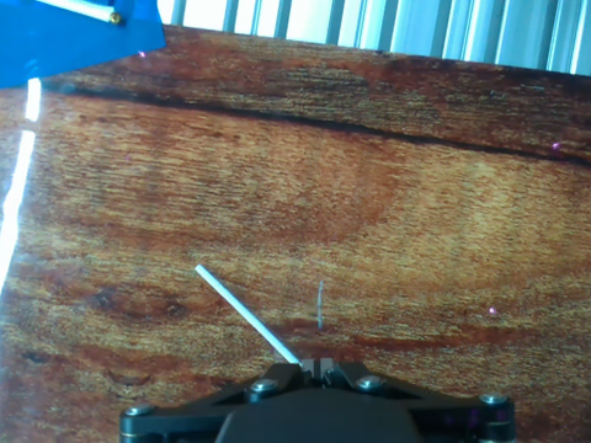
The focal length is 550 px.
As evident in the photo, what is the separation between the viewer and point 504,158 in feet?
1.346

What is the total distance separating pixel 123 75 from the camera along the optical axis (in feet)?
1.423

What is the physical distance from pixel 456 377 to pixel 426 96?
0.214 meters

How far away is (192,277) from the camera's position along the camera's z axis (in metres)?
0.436

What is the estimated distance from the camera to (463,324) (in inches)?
16.44

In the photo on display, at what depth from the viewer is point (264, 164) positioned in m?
0.427

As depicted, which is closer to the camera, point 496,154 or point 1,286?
point 496,154

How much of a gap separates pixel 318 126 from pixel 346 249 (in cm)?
9.6

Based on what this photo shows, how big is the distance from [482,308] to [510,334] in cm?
2.9

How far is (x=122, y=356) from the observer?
1.454 ft

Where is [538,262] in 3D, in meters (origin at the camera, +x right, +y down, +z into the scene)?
(0.183, 0.031, 0.411)

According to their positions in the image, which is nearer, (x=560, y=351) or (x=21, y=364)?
(x=560, y=351)

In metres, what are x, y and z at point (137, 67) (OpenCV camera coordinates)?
(-0.120, -0.118, 0.432)

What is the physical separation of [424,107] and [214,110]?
159 mm

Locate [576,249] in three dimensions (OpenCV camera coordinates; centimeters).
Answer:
(21.1, 2.1, 40.8)

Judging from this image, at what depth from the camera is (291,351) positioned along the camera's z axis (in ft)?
1.414

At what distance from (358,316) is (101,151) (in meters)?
0.235

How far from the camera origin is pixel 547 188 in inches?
16.07

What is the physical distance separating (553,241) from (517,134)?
0.278ft

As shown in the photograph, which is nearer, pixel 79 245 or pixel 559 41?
pixel 559 41

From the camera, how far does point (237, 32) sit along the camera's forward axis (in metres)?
0.425
